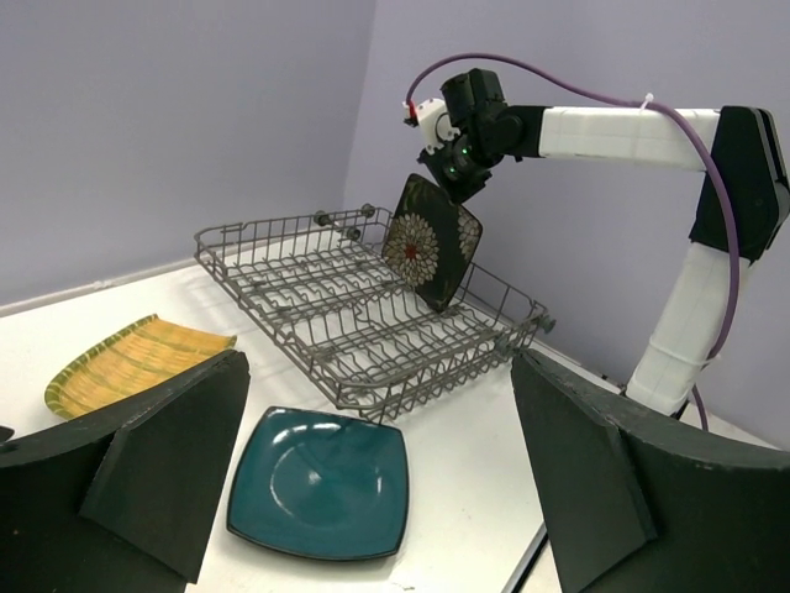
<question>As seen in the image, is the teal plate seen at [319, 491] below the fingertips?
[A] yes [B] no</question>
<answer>[A]</answer>
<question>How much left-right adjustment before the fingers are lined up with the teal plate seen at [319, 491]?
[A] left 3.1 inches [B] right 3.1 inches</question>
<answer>[A]</answer>
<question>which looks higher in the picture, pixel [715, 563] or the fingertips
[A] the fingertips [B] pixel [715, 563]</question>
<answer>[A]</answer>
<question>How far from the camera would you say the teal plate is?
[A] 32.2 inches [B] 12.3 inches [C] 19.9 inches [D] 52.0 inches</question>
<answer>[C]</answer>
